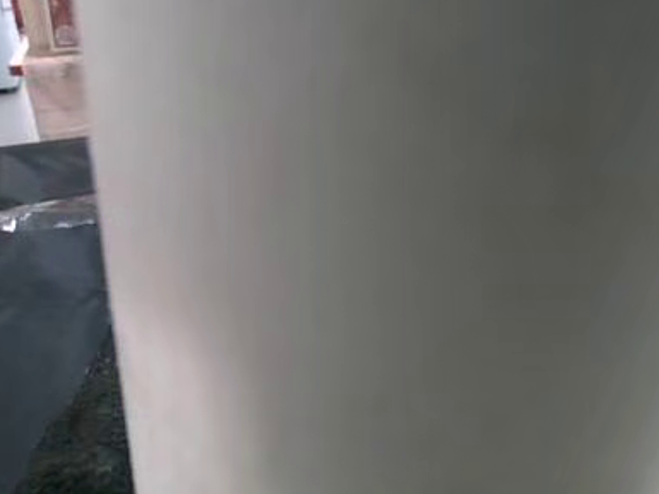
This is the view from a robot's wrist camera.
Measured from the camera, the spot at pixel (184, 293) is 5 centimeters away.
From the lens, the spot at pixel (350, 129) is about 4 centimeters away.
In this image, the depth of the spot at pixel (250, 86) is roughly 4 centimeters.
The distance between the camera and the spot at pixel (11, 183) comes out to 66 centimeters.
The z-distance from the camera to the spot at pixel (322, 64) is 4 centimeters.
